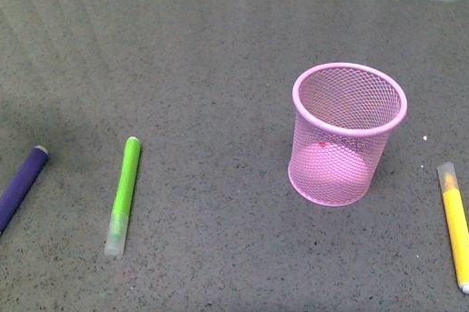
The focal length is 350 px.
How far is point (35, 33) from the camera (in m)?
0.53
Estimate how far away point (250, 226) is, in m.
0.32
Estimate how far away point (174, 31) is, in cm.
53.3
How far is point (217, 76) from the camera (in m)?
0.46
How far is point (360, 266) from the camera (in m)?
0.30
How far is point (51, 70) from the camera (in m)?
0.47
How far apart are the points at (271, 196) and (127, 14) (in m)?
0.42
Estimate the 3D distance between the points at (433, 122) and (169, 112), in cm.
30.8
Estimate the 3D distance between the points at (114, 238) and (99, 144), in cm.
13.1
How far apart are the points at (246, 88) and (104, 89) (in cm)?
18.1
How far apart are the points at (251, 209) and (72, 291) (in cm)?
16.4
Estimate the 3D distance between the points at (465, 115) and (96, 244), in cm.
42.7
